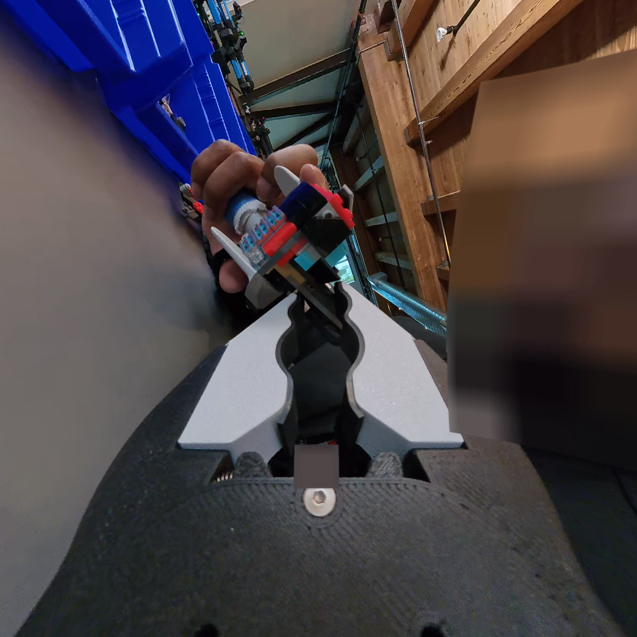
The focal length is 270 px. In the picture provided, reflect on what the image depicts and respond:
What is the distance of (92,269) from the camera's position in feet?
0.612

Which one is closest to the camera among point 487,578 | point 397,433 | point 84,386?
point 487,578

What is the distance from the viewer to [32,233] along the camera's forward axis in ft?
0.508

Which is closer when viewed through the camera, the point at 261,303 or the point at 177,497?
the point at 177,497

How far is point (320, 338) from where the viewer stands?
0.402 metres

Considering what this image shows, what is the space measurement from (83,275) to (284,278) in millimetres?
146

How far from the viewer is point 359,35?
13.361ft

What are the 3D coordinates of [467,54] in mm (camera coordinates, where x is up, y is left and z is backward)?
(3047, -1722, -3086)

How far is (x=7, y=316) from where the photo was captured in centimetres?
12.9

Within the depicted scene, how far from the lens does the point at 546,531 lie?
4.9 cm

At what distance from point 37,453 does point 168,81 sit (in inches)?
12.86

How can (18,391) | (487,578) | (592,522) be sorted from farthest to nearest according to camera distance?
(592,522) → (18,391) → (487,578)

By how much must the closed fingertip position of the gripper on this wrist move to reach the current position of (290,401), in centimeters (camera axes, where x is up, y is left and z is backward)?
(-3.9, 0.8, 7.8)

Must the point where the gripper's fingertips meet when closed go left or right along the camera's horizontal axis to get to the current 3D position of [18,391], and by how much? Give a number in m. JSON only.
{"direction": "left", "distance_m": 0.138}

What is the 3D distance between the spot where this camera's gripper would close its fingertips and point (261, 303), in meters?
0.040

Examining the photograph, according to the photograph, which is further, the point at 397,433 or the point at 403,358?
the point at 403,358

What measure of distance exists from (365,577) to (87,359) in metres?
0.188

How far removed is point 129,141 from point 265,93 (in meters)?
5.708

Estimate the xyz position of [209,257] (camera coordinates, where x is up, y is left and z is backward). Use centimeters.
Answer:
(8.6, 15.4, -37.7)

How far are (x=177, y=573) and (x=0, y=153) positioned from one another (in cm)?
23.8

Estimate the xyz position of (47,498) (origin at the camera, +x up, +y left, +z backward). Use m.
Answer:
(-0.080, 0.121, -0.119)

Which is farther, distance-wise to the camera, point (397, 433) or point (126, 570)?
point (397, 433)

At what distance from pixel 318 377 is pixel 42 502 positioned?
0.893 ft

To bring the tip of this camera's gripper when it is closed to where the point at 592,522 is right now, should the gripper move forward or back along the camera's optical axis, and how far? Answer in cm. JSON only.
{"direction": "forward", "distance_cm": 4.9}

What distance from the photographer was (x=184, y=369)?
0.249 metres

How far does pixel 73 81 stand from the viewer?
241mm

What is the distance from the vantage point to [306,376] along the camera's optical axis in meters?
0.365
